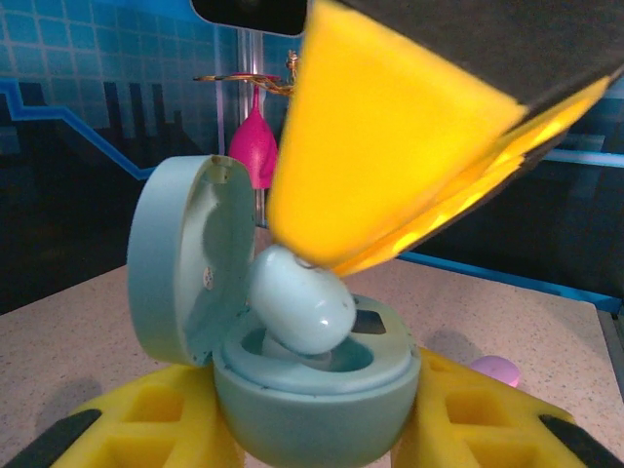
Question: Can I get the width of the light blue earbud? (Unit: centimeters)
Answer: 1.8

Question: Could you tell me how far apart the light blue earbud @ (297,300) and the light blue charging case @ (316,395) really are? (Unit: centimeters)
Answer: 1.6

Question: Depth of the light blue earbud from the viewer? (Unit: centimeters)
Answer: 6.0

